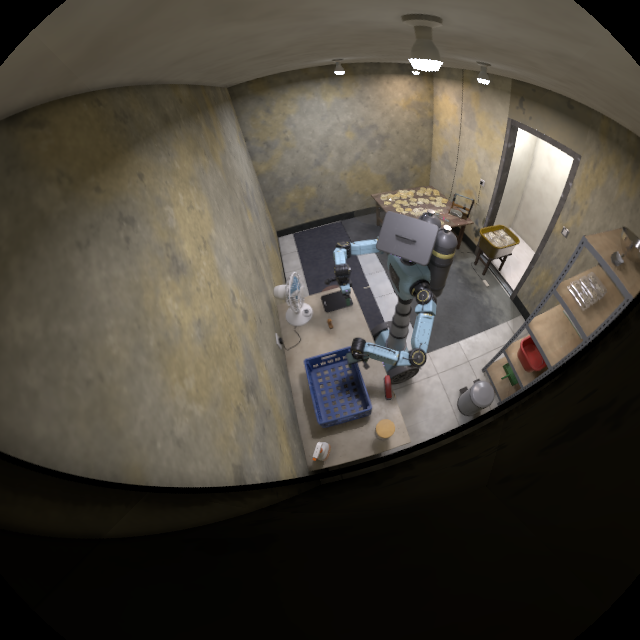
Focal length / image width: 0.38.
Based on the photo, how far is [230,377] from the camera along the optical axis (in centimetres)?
69.3

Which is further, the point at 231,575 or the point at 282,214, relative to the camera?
the point at 282,214

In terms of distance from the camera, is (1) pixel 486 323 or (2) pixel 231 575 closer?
(2) pixel 231 575

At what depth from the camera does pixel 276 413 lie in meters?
1.043

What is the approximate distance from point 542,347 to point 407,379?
1.310 meters

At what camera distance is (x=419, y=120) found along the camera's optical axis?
260.2cm

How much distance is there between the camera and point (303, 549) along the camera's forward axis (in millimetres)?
211

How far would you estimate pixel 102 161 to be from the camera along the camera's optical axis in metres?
0.260

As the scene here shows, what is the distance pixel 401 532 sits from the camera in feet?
0.639

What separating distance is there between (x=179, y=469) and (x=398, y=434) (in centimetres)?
123.0

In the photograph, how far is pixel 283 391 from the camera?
131.3 cm

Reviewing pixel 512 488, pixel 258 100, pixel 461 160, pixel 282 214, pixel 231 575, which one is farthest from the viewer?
pixel 282 214

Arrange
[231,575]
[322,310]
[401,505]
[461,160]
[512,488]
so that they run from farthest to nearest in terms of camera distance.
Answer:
[461,160] > [322,310] > [401,505] > [512,488] > [231,575]

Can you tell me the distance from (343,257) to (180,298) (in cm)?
93.2

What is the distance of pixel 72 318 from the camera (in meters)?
0.204

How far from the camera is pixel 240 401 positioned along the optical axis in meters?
0.707

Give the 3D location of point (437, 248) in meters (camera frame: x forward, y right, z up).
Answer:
(1.114, 0.595, 0.362)

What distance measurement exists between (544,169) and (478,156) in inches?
52.11

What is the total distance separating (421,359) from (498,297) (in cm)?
243.0

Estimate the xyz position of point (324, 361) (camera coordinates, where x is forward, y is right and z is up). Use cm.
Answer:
(150.9, 2.8, -25.7)

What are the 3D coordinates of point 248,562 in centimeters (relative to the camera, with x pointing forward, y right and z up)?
(17.3, -8.1, -27.5)

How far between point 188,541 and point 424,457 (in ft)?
4.979

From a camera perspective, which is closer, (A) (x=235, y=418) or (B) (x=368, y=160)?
(A) (x=235, y=418)
